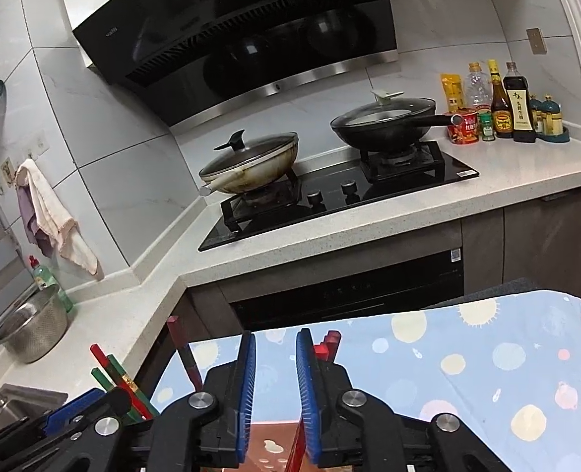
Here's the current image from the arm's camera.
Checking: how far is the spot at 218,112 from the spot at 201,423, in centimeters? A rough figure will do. Around 114 cm
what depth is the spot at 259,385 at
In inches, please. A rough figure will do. Around 16 in
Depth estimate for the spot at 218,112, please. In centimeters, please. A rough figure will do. Around 105 cm
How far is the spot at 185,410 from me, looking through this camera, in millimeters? Around 67 mm
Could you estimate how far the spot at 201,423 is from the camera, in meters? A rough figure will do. Around 0.07 m
